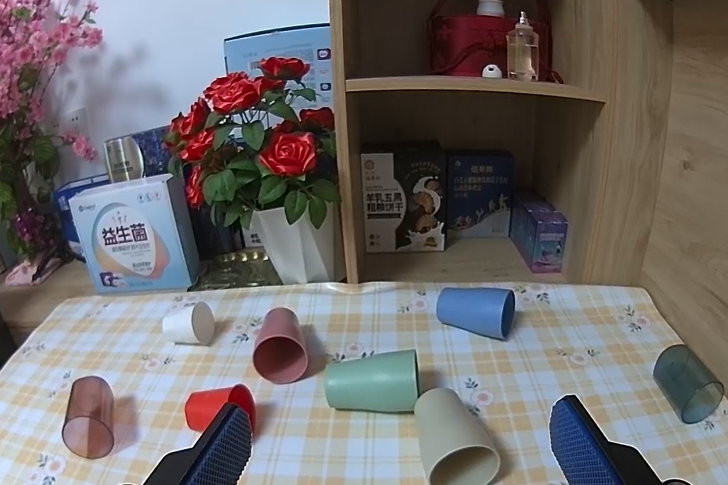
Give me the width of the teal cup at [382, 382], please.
about 0.063m
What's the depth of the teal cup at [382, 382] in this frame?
about 0.462m
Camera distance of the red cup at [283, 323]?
about 0.551m
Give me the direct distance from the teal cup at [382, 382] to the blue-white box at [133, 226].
about 0.647m
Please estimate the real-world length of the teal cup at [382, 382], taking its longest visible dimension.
about 0.107m
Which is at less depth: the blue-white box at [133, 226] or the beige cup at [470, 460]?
the beige cup
